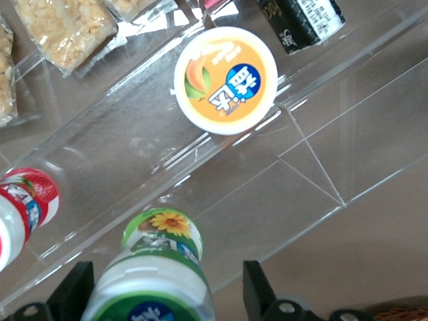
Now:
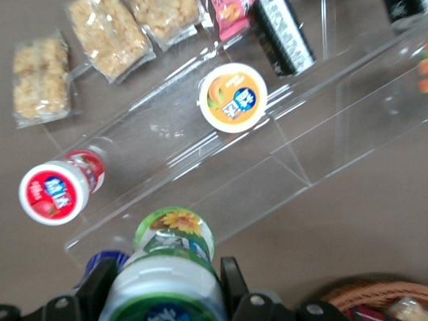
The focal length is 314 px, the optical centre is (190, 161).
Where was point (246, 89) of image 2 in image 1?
[245, 67]
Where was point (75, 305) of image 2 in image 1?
on the gripper
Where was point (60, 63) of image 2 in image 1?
[1, 55]
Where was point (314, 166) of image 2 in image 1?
[334, 169]
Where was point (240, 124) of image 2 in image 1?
[239, 122]
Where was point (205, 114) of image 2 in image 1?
[185, 109]
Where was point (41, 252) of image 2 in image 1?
[1, 292]
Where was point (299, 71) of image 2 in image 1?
[321, 39]
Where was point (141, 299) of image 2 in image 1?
moved
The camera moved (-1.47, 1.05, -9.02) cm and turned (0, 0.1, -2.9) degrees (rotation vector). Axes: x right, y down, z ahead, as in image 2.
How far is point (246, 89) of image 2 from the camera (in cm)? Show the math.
In image 1: (245, 67)
Lens distortion: small
Without the rotation = (245, 67) rotated by (0, -0.1, 2.9) degrees = (249, 70)
Parallax in y = 70 - 89 = -19 px
Pixels from centre = 70 - 161 = -91 px
Depth = (focal length * move down - pixels from centre * move ahead) / parallax = (314 * 1.05 - (-91) * (-9.02)) / (-19) = (329.7 - 820.82) / (-19) = -491.12 / (-19) = 25.8 cm
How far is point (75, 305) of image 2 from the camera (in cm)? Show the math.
In image 1: it moves with the camera, so can't triangulate
Depth by eye: about 10.3 cm
